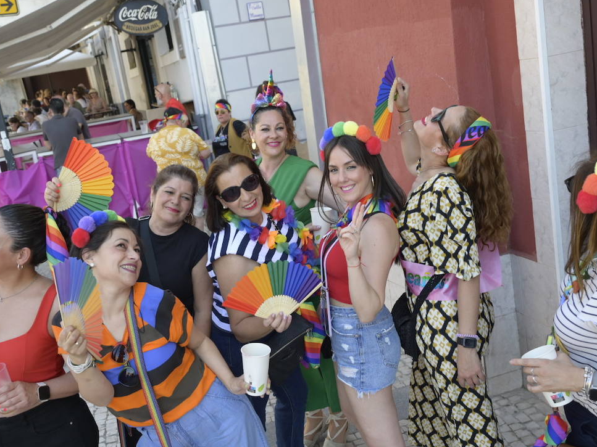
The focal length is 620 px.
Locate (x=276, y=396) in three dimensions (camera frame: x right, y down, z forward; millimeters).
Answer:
(-114, 880, 3121)

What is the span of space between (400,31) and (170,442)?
311cm

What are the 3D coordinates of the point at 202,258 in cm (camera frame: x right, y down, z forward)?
(-45, 16, 286)

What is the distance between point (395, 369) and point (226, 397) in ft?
2.43

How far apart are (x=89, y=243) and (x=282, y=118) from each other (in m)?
1.70

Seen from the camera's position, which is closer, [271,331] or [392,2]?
[271,331]

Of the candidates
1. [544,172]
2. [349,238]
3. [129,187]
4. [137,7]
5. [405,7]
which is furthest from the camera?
[137,7]

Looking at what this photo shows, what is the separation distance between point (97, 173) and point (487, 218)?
5.42 feet

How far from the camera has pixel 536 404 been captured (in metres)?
3.75

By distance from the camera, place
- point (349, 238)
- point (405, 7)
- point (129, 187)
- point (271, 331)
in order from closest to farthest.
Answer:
point (349, 238) → point (271, 331) → point (405, 7) → point (129, 187)

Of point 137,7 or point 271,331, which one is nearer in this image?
point 271,331

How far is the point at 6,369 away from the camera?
214 cm

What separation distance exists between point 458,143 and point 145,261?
148 centimetres

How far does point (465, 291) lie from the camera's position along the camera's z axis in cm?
257

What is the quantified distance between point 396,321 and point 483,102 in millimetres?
1588

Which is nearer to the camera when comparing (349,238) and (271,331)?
(349,238)

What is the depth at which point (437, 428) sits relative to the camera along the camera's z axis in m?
3.08

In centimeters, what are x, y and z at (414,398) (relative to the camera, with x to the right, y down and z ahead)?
(59, 89, 316)

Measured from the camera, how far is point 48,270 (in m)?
7.99

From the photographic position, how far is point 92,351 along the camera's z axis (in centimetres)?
210

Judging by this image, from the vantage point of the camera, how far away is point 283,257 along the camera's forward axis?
274 centimetres

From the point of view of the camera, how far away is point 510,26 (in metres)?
3.44

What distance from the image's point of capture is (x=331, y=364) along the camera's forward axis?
3.20 m
